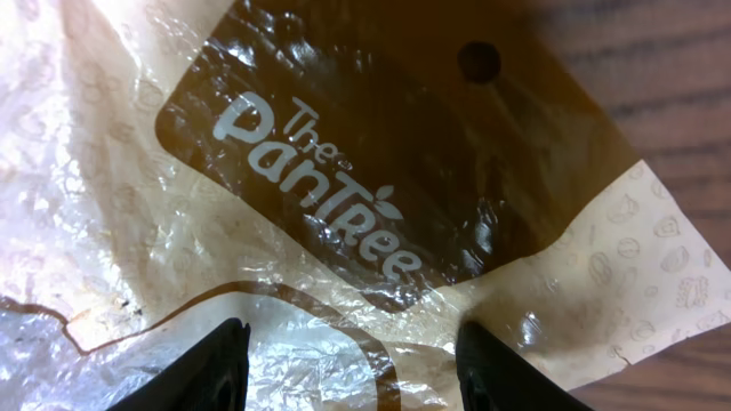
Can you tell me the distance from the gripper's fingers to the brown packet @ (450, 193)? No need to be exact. The fingertips are 4 cm from the brown packet @ (450, 193).
